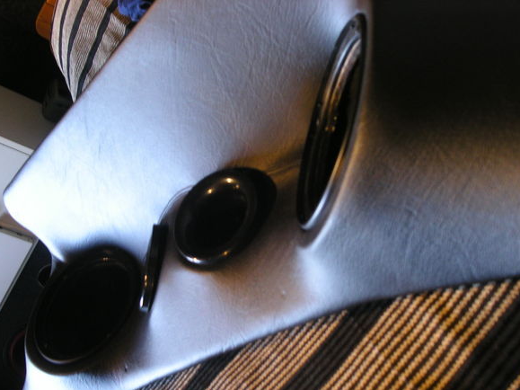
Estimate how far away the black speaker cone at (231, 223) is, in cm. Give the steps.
Edge pixels: (175, 216), (268, 216)
True size ≈ 8.1 cm
Size in pixels = 268 − 175 = 93 px
Focal length ≈ 630 px
Depth = focal length × true size ÷ size in pixels = 630 × 8.1 ÷ 93 = 54.9 cm
